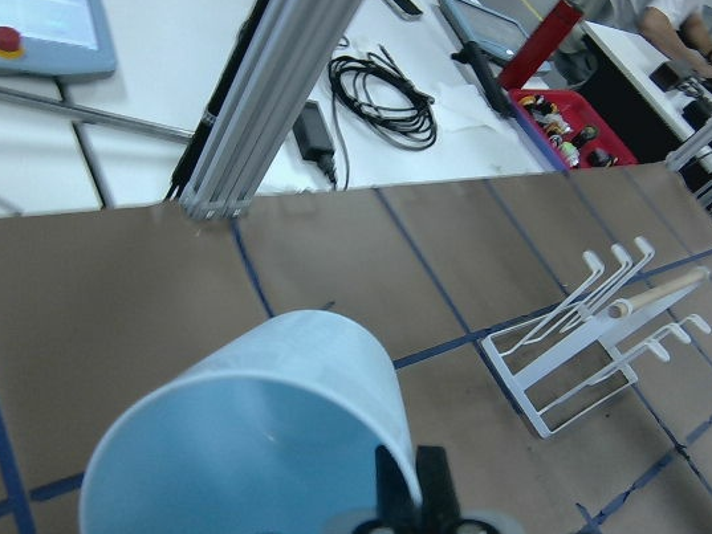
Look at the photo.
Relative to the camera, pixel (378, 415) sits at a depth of 142 millimetres.
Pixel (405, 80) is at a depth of 1220 millimetres.
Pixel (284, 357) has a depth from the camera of 151 millimetres.
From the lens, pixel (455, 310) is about 753 millimetres away.
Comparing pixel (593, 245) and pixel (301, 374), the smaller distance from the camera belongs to pixel (301, 374).
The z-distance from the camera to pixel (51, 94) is 736 millimetres.
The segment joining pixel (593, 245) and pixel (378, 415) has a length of 978 millimetres.
